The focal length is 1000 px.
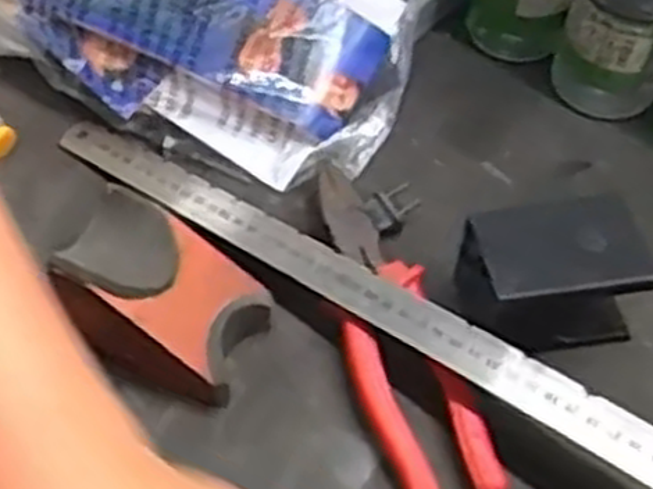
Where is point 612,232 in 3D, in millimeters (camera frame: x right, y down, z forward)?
(139, -7, 512)

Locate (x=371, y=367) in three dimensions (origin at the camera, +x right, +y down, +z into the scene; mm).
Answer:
(21, 60, 513)

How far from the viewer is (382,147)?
0.609 metres

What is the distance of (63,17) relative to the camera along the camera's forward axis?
59.5cm

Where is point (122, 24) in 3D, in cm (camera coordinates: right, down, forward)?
(-12.2, -13.2, 58.4)

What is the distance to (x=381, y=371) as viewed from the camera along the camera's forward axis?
511 millimetres

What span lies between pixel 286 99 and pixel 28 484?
340 mm

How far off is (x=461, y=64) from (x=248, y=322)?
24.8 centimetres

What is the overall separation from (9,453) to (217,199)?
0.305 m

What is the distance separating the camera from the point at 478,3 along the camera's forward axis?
0.659m

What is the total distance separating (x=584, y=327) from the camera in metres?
0.547

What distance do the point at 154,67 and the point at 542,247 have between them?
0.250 meters

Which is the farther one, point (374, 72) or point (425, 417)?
point (374, 72)

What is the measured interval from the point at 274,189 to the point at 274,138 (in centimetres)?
3.1

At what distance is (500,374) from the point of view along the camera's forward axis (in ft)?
1.606

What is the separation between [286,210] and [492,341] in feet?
0.492

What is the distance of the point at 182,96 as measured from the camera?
59.8 centimetres

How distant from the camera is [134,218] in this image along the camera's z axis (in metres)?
0.506

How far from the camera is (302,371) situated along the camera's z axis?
53.1 cm
